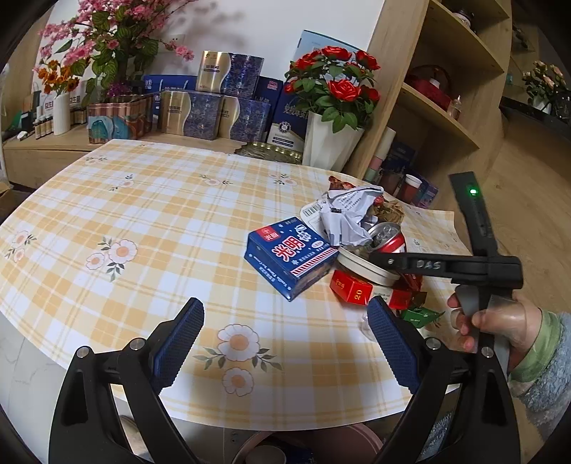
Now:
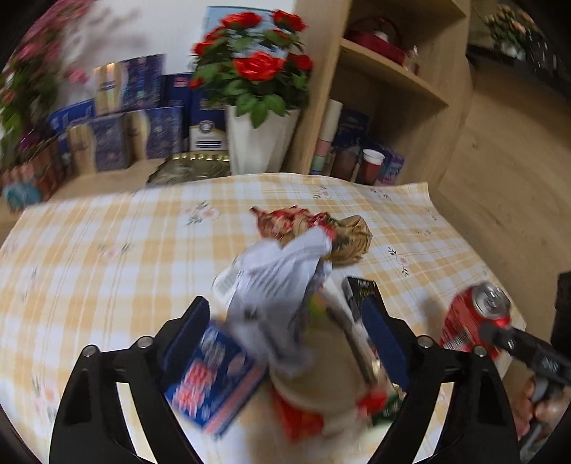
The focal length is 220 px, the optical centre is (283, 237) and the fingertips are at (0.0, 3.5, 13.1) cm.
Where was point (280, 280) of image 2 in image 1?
[355, 200]
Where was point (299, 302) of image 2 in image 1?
[362, 215]
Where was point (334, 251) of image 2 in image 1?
[380, 212]
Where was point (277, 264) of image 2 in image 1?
[353, 192]
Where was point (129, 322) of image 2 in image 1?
[228, 219]
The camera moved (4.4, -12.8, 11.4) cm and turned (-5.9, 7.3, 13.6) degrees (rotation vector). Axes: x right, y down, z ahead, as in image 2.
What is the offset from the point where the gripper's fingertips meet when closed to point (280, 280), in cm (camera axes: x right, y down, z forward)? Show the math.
Match in image 1: (355, 200)
Lens distortion: small
Without the rotation = (355, 200) rotated by (5.9, -7.3, -13.6) degrees = (314, 165)
Disparity in y = 165 - 280 = -115 px
Pixels from centre = 165 - 237 = -72 px
Depth = (focal length · move down - pixels from centre · move ahead) / disparity = (220 · (-12.8) - (-72) · 11.4) / (-115) = (-2816 - (-820.8)) / (-115) = -1995.2 / (-115) = 17.3 cm
Right of the camera = (x - centre x) · depth / focal length = (280 - 283) · 17.3 / 220 = -0.2 cm
Down from the camera = (y - centre y) · depth / focal length = (280 - 237) · 17.3 / 220 = 3.4 cm
Offset = (right, down, depth) - fingertips = (-0.2, 3.4, 17.3) - (0.0, 3.5, 13.1) = (-0.2, -0.1, 4.2) cm
If I closed now, would that point be between the fingertips? no
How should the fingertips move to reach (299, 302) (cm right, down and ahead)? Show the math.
Match in image 1: (362, 215)
Lens distortion: small
Without the rotation = (362, 215) rotated by (5.9, -7.3, -13.6) degrees = (323, 179)
Disparity in y = 179 - 302 = -123 px
Pixels from centre = 179 - 237 = -58 px
Depth = (focal length · move down - pixels from centre · move ahead) / disparity = (220 · (-12.8) - (-58) · 11.4) / (-123) = (-2816 - (-661.2)) / (-123) = -2154.8 / (-123) = 17.5 cm
Right of the camera ≈ 1.3 cm
Down from the camera ≈ 5.4 cm
Offset = (right, down, depth) - fingertips = (1.3, 5.4, 17.5) - (0.0, 3.5, 13.1) = (1.3, 1.9, 4.4) cm
If I closed now, would that point be between the fingertips? no
